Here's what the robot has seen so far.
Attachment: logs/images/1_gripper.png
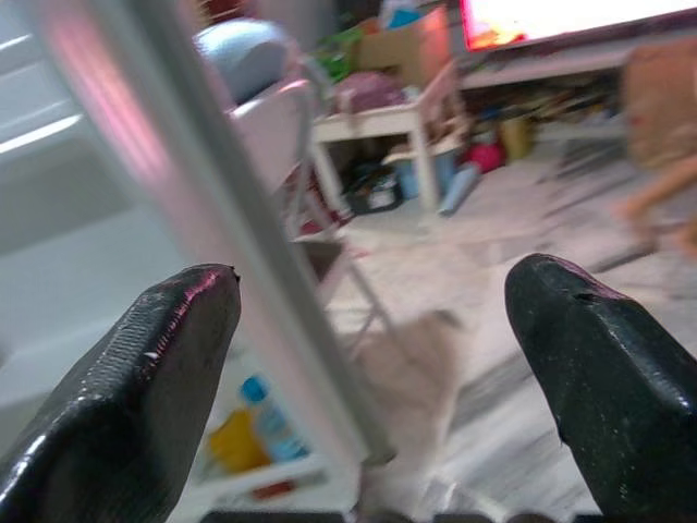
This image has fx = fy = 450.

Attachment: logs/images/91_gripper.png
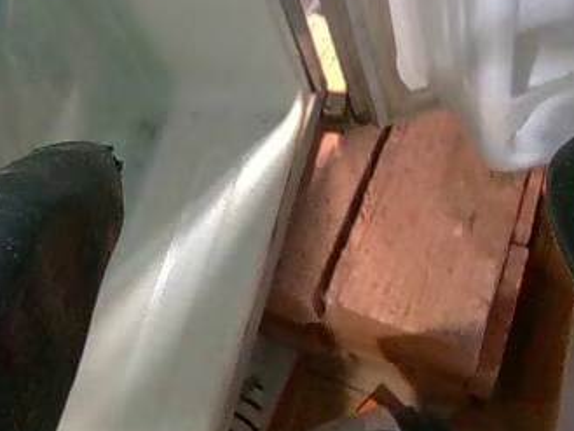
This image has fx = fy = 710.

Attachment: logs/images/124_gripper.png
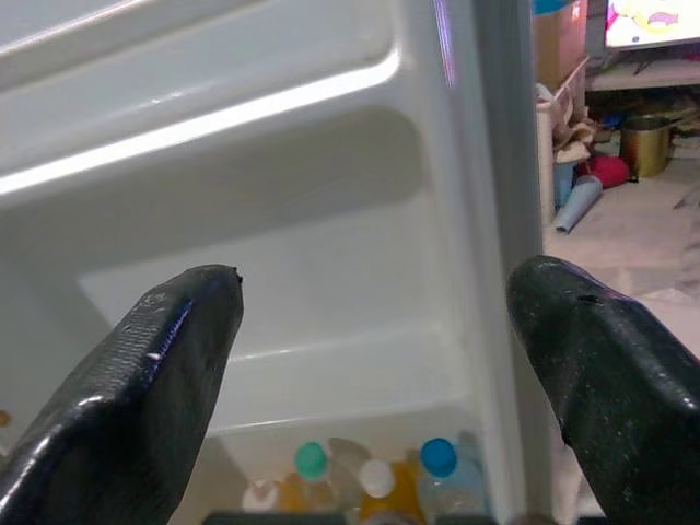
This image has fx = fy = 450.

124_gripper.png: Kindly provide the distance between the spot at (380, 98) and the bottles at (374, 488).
0.380 meters

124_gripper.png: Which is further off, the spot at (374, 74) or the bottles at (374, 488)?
the bottles at (374, 488)

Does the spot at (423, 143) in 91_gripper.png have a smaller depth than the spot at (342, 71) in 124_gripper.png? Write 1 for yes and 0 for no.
0

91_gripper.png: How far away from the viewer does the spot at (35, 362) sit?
0.074 meters

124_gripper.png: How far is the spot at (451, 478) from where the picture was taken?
0.402 meters

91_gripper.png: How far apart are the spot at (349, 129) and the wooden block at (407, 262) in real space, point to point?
0.092 meters

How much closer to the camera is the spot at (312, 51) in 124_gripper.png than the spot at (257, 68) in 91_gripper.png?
0.212 meters

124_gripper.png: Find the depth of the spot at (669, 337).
0.065 meters

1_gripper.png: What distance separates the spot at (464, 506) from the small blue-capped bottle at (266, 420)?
0.526 meters

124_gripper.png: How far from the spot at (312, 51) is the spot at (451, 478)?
0.376 meters

